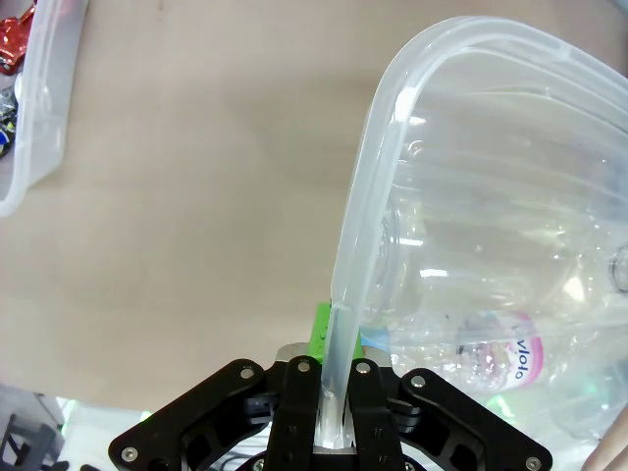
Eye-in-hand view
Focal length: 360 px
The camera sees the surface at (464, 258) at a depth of 31.3 centimetres.
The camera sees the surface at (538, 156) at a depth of 29.7 centimetres.
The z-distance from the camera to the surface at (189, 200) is 29.4 centimetres.
